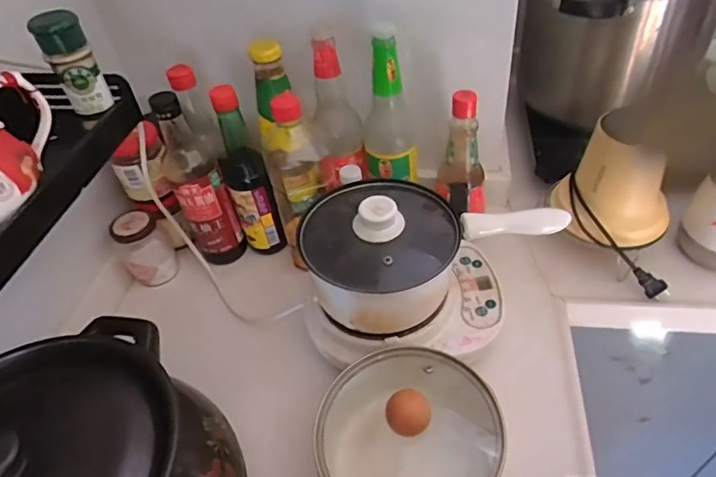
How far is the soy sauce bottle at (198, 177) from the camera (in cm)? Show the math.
Edge pixels: (158, 93), (230, 263)
Real size ~ 23.7 cm
Size in pixels = sqrt((230 - 158)**2 + (263 - 93)**2) = 185 px
Focal length ~ 500 px
Depth = focal length * real size / size in pixels = 500 * 23.7 / 185 = 64.1 cm
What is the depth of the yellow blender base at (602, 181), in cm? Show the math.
Edge pixels: (649, 150), (587, 242)
Real size ~ 14.0 cm
Size in pixels = sqrt((649 - 587)**2 + (242 - 150)**2) = 111 px
Depth = focal length * real size / size in pixels = 500 * 14.0 / 111 = 63.1 cm
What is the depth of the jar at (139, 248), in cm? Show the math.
Edge pixels: (128, 211), (161, 285)
Real size ~ 10.8 cm
Size in pixels = sqrt((161 - 128)**2 + (285 - 211)**2) = 81 px
Depth = focal length * real size / size in pixels = 500 * 10.8 / 81 = 66.7 cm
